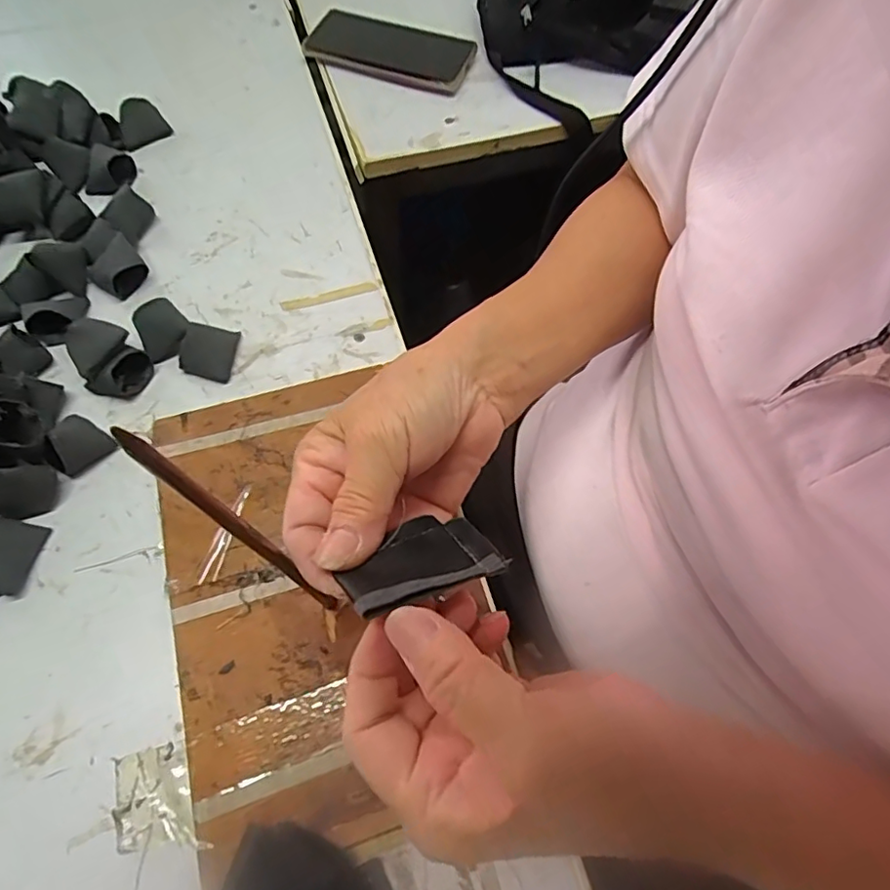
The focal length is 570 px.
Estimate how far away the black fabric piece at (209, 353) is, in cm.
41.3
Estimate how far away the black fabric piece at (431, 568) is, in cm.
20.4
